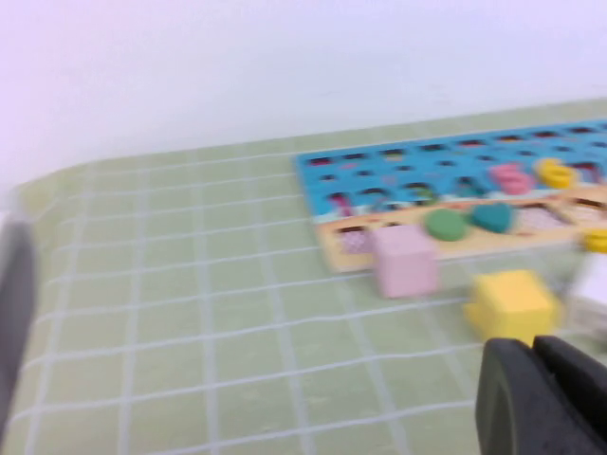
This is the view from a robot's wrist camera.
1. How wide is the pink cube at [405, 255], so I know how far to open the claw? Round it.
About 4 cm.
